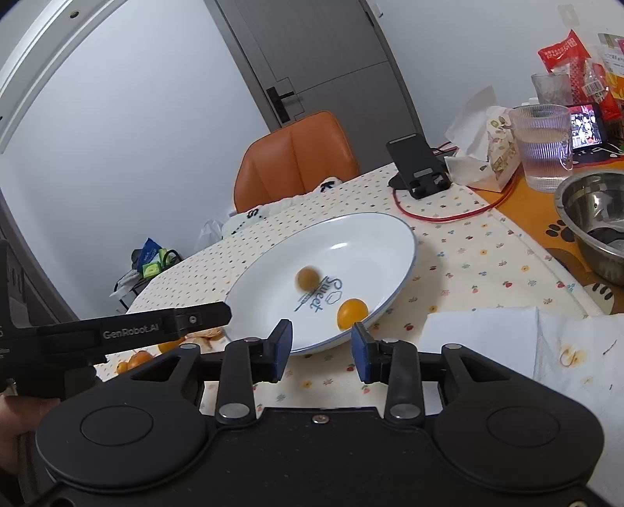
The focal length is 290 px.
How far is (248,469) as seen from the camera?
0.040 meters

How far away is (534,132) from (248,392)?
1.242 ft

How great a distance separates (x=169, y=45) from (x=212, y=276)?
5.798 feet

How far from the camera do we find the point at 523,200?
287mm

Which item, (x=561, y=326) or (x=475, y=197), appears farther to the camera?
(x=475, y=197)

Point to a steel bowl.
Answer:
(596, 222)

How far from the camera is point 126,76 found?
132.4cm

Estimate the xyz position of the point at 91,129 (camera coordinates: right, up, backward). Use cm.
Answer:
(-165.2, 91.9, -144.5)

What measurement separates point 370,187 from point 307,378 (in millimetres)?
384

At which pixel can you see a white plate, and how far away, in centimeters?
[370, 233], 32.0 centimeters

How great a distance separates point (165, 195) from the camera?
1.769 meters

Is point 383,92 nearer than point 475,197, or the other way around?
point 475,197

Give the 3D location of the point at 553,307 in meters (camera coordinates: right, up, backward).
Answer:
(0.166, -0.035, -0.157)

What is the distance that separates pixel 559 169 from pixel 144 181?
212.9cm

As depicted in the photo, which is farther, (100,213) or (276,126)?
(100,213)

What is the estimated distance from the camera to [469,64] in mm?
822

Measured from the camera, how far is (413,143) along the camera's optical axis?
0.426 m

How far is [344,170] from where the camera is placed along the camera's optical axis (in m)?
0.763

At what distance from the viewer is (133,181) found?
168.6cm
